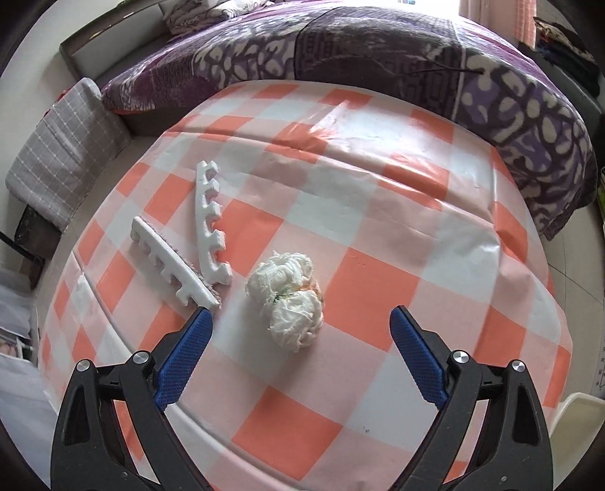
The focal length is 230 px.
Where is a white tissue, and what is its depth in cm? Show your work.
Position in the image: (282, 283)
Edge pixels: (268, 259), (314, 338)
Apparent span = sqrt((314 - 268)^2 + (338 - 259)^2) = 91 px
True span: about 5.3 cm
Depth = focal length * true span / apparent span = 230 * 5.3 / 91 = 13.4 cm
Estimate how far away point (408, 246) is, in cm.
15.6
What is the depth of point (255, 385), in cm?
13.4
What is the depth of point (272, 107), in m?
0.262
